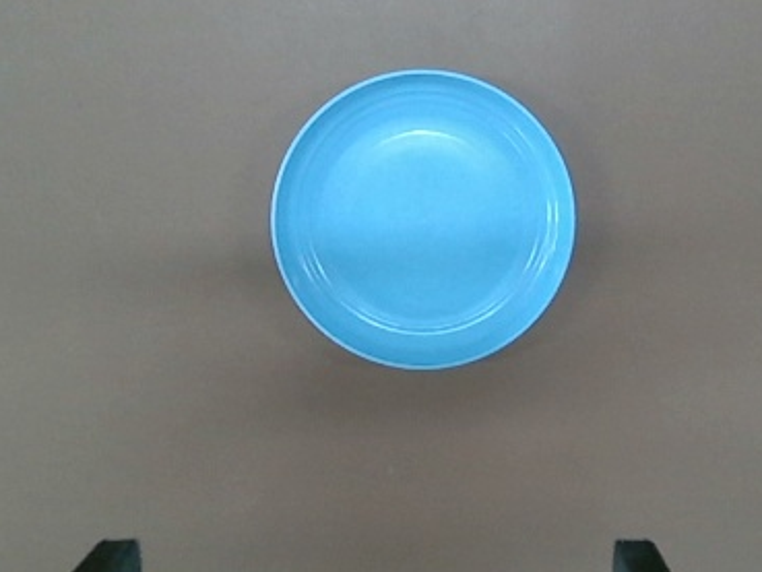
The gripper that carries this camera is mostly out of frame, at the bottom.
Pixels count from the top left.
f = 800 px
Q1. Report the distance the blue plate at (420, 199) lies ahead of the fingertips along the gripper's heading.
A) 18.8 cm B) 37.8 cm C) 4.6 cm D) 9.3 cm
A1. B

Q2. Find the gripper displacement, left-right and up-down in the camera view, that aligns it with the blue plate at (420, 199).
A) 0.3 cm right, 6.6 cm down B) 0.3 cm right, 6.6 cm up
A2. B

